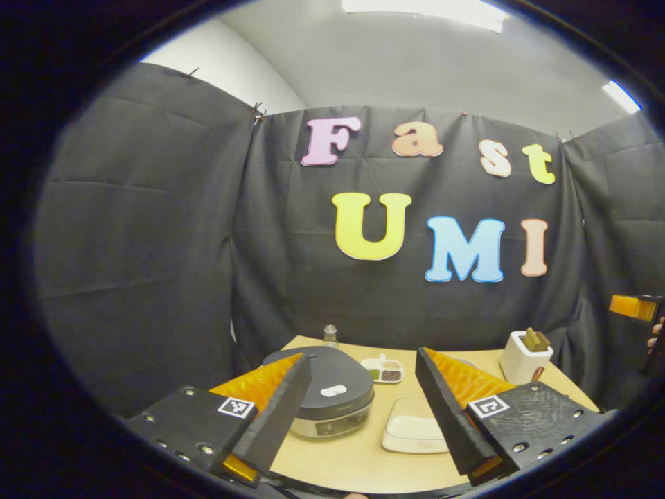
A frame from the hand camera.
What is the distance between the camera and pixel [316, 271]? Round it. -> 102 cm.
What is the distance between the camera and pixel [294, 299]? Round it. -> 105 cm.
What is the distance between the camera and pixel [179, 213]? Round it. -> 80 cm.
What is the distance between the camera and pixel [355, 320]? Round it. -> 97 cm.
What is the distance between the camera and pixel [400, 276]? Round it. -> 92 cm.
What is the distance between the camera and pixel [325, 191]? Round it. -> 102 cm.
